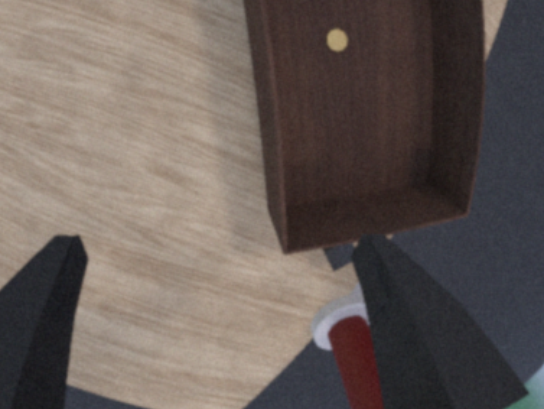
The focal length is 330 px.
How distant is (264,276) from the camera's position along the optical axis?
1.213 feet

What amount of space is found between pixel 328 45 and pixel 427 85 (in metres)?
0.12

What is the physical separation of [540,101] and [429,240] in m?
0.83

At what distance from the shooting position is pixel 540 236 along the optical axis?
4.959 feet

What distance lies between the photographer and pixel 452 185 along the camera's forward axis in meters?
0.30

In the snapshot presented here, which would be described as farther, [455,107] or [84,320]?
[84,320]

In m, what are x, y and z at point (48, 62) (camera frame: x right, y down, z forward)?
(-0.191, -0.125, 0.223)

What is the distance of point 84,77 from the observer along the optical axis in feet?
0.78

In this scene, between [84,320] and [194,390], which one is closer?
[84,320]

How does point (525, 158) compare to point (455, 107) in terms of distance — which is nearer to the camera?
point (455, 107)

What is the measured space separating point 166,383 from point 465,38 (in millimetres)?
569

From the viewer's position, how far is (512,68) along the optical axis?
1.02 metres

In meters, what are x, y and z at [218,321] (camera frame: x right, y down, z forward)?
(-0.062, 0.146, 0.391)

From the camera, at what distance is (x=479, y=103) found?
0.790 feet

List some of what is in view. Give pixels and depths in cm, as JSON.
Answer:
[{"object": "bin", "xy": [373, 96], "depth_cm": 29.5}, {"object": "cube", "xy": [339, 255], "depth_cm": 33.6}, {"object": "coin", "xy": [336, 39], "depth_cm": 26.3}]

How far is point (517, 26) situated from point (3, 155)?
157.9 centimetres

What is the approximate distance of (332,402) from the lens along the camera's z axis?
5.851 feet

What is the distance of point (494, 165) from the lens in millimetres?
1195
